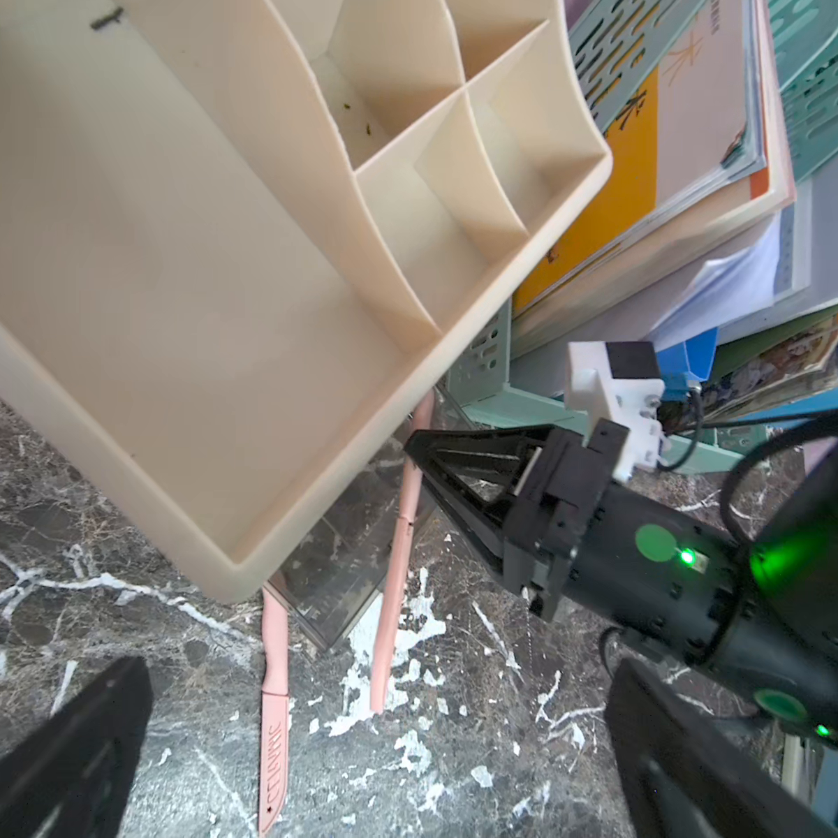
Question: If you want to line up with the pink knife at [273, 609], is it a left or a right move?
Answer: left

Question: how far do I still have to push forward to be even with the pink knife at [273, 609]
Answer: 18.9 centimeters

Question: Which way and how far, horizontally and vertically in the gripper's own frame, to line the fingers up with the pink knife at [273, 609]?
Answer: left by 7.6 centimeters, then down by 18.8 centimeters

